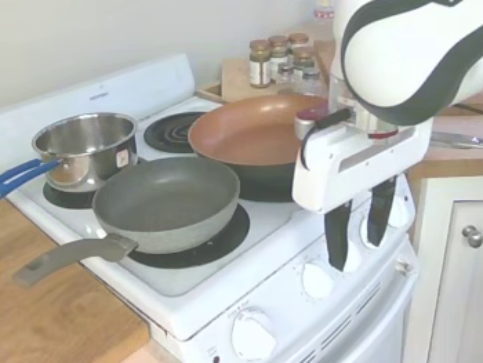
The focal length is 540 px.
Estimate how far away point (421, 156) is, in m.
0.631
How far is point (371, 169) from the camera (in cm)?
57.3
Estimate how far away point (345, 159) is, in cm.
54.3
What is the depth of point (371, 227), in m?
0.645
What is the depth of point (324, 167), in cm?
52.0
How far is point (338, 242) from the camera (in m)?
0.594
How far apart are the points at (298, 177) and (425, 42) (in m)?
0.208
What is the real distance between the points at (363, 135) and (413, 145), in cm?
10.3
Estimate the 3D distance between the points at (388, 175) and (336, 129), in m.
0.109
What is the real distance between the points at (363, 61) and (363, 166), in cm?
18.5
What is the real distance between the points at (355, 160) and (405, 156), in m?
0.090
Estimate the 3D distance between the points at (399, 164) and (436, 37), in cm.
26.6
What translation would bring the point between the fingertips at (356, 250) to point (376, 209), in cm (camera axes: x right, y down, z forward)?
2.3, -4.8, 0.1
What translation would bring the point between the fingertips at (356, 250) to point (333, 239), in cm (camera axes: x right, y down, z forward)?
-3.6, -2.1, -3.4
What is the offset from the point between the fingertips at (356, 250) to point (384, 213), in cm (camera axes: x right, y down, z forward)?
3.0, -4.5, -0.5
